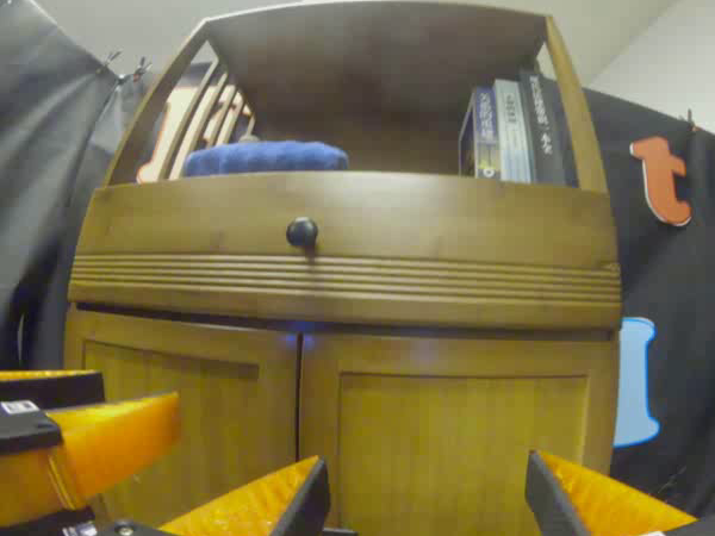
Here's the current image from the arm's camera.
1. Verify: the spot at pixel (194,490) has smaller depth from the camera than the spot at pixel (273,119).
Yes
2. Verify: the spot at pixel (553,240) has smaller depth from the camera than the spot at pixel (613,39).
Yes
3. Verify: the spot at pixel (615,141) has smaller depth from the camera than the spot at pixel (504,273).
No
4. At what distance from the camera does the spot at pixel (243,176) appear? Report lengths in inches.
12.6 inches
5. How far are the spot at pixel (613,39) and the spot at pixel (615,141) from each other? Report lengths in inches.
101.2 inches
